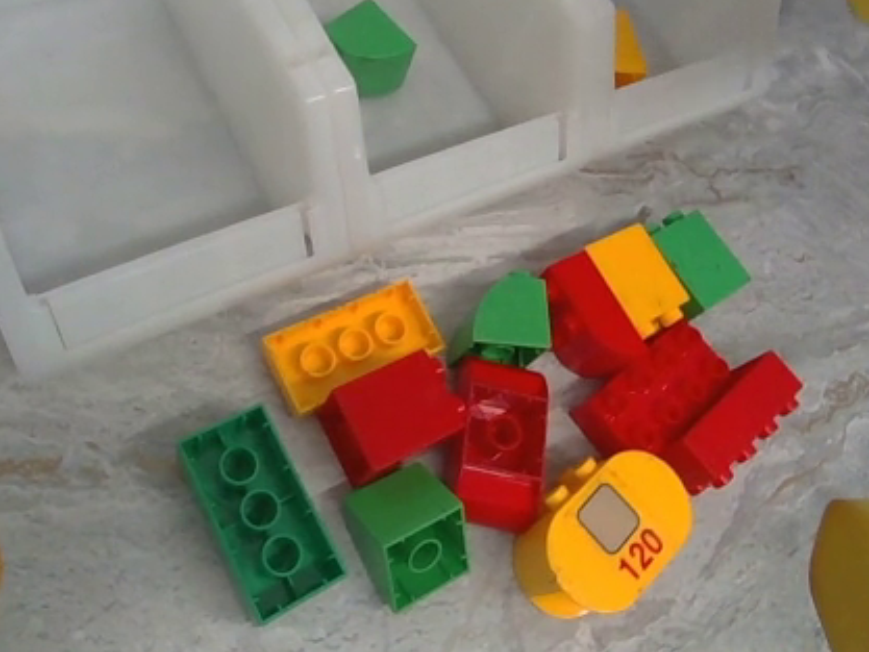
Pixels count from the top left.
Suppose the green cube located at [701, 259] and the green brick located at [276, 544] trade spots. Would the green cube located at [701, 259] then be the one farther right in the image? no
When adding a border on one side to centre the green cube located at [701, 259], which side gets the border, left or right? right
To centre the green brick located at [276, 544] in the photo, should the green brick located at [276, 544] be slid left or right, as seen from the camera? right
